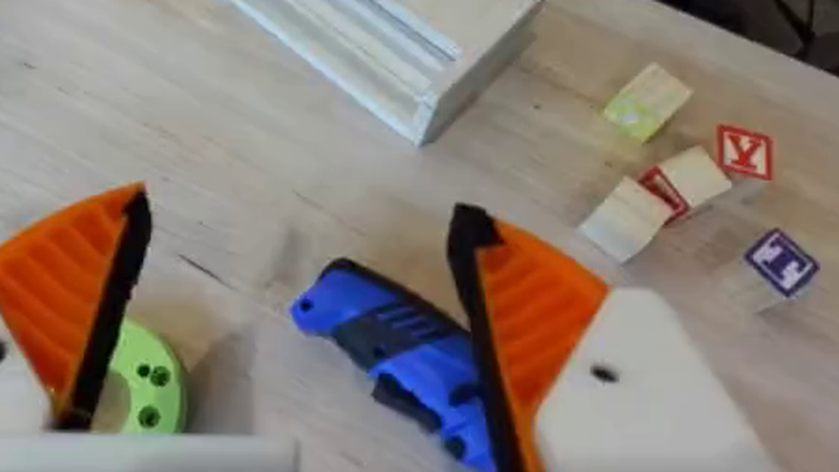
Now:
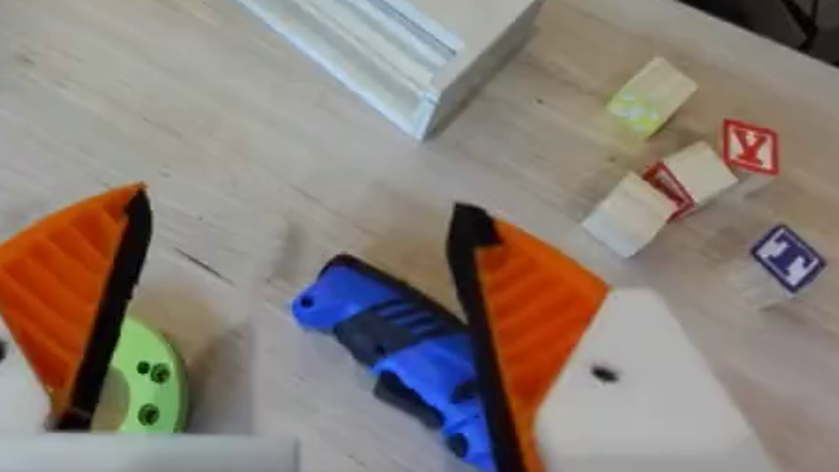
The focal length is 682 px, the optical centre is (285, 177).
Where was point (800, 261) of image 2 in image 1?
[795, 265]
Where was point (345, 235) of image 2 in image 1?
[344, 239]
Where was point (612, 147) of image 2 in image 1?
[609, 152]
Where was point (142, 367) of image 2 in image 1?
[142, 369]
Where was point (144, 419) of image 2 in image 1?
[144, 421]
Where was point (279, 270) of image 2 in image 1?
[279, 274]
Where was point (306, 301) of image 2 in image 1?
[305, 305]
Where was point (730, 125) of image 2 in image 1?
[724, 130]
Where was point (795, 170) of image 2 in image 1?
[789, 175]
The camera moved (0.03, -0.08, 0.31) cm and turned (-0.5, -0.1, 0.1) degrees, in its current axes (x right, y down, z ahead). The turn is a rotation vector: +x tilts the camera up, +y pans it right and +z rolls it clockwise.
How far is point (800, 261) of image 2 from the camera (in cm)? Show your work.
In image 1: (795, 265)
Lens distortion: small
Without the rotation = (795, 265) rotated by (0.5, 0.1, -0.1) degrees = (796, 258)
Disparity in x = 796 − 800 = -4 px, too small to triangulate
Depth ≈ 34.3 cm
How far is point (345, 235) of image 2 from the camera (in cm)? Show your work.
In image 1: (344, 239)
Lens distortion: small
Without the rotation = (344, 239) rotated by (0.5, 0.1, -0.1) degrees = (345, 233)
Disparity in y = 233 − 235 = -2 px, too small to triangulate
Depth ≈ 37.8 cm
